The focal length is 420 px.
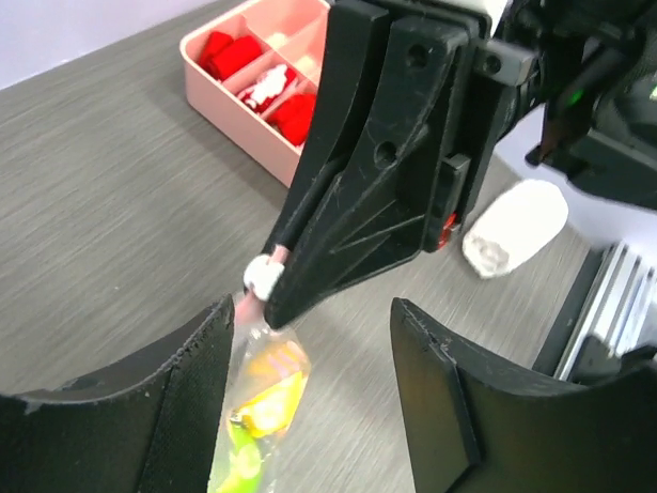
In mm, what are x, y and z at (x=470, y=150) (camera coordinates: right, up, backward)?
(57, 38, -167)

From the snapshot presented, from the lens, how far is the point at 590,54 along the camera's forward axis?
0.668 ft

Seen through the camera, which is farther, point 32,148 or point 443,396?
point 32,148

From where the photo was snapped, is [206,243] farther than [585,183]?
Yes

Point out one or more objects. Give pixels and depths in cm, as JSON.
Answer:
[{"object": "bag", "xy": [263, 402], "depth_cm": 38.0}]

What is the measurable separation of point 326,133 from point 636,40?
0.461ft

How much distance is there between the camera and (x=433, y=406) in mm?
93

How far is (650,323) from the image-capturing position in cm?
67.8

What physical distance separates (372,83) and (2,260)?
0.424 metres

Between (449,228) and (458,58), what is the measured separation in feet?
0.264

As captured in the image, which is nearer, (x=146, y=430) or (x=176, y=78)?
(x=146, y=430)

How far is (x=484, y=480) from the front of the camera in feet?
0.227

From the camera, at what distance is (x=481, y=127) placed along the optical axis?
0.522 feet

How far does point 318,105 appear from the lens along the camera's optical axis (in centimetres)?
16.4

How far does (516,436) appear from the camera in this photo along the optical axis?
57 millimetres

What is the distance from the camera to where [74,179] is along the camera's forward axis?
45.9 centimetres

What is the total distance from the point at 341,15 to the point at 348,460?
425 mm

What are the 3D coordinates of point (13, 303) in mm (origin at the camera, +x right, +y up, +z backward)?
(-301, -54, -393)
